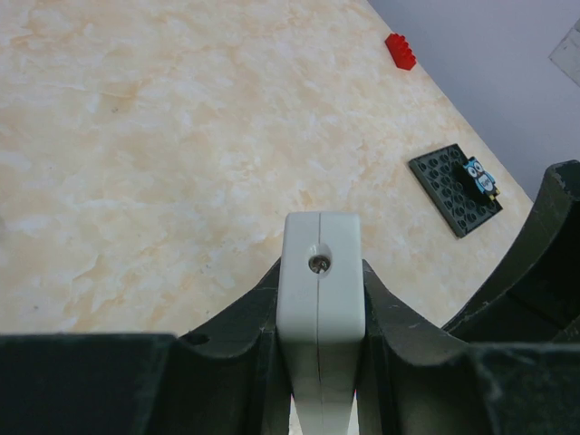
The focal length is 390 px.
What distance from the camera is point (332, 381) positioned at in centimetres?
10.2

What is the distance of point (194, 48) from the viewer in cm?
46.5

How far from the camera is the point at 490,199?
54.7 cm

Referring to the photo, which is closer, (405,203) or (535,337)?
(535,337)

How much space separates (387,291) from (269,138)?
1.199 feet

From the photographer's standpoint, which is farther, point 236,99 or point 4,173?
point 236,99

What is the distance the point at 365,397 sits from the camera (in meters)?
0.099

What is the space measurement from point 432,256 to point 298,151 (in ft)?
0.691

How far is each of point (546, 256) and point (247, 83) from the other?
409 millimetres

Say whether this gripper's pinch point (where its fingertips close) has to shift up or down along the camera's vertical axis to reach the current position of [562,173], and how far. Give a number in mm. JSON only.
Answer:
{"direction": "up", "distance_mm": 35}

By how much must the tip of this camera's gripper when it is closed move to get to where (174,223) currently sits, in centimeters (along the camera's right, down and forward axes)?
(-11.3, -1.4, 20.2)

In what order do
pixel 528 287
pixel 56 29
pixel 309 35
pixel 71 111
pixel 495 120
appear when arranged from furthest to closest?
pixel 495 120
pixel 309 35
pixel 56 29
pixel 71 111
pixel 528 287

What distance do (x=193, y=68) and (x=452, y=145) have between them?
15.65 inches

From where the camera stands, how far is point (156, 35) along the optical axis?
0.448 metres

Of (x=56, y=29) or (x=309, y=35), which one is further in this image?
(x=309, y=35)

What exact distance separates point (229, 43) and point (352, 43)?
23.3 cm

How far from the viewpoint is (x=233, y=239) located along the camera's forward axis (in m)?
0.368

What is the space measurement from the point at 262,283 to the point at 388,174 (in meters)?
0.430

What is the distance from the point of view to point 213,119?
0.426 m

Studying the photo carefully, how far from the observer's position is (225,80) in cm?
46.2

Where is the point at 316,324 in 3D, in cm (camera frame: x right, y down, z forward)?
(0.6, 2.4, 8.7)

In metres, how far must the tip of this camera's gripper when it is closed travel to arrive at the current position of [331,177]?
0.325

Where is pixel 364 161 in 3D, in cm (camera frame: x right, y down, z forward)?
(9.8, -7.3, 50.5)

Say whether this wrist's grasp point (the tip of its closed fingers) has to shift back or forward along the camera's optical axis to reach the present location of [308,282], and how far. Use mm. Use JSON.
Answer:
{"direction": "back", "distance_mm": 57}

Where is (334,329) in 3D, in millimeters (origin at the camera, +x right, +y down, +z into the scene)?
(10, 25, 86)

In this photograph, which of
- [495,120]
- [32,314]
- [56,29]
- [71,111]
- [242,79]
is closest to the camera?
[32,314]

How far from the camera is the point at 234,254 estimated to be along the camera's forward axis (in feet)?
1.189
